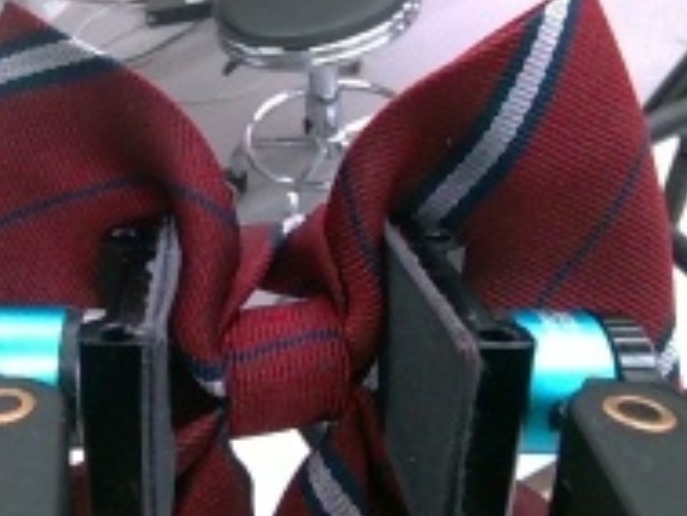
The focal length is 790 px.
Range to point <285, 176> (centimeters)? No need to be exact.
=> Estimated at 144 cm.
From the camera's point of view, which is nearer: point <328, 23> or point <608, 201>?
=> Point <608, 201>, I think.
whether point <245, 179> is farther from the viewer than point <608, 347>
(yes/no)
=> yes
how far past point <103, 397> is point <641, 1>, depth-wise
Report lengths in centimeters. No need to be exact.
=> 185 cm more distance.
